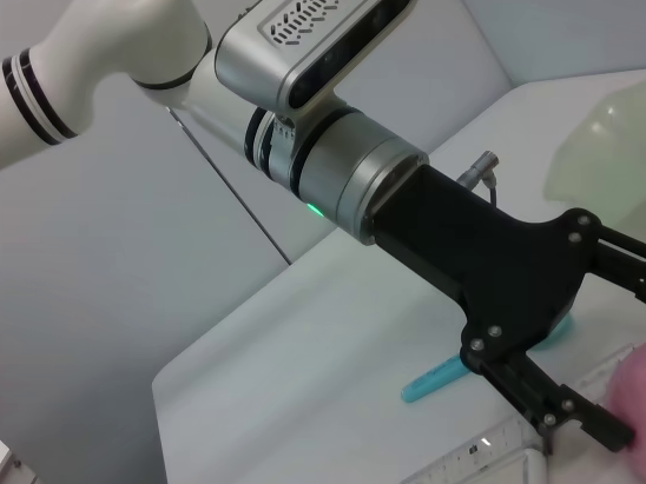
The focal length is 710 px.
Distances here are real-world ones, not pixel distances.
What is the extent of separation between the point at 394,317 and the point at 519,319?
29.0 centimetres

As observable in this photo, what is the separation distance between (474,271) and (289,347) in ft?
1.222

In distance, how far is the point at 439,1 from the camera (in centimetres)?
90.5

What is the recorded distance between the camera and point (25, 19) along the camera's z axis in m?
0.773

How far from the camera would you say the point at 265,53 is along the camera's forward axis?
0.975 ft

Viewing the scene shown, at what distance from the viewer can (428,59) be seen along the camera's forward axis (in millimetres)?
913

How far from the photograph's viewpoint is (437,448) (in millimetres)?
423

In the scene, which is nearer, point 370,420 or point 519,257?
point 519,257

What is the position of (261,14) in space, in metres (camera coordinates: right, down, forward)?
(-0.026, -0.096, 0.304)

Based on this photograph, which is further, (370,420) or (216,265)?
(216,265)

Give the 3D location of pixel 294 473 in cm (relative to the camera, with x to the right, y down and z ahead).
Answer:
(-2.0, 16.0, 49.2)

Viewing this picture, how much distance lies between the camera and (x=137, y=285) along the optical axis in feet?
2.776

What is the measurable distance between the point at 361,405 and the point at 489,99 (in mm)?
561

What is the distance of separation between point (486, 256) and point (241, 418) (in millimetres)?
352

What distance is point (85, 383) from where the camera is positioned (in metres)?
0.846

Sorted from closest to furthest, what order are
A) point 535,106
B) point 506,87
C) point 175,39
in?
point 175,39 < point 535,106 < point 506,87

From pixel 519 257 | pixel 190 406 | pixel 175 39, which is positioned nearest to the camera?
pixel 519 257

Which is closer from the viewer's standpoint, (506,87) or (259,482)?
(259,482)

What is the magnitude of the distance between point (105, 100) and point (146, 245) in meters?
0.172

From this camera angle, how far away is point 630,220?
0.419 metres

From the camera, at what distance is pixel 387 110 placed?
90.8 cm

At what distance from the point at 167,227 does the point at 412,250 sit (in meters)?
0.556

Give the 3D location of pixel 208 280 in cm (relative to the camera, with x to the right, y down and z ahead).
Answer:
(-14.1, 4.8, 87.0)
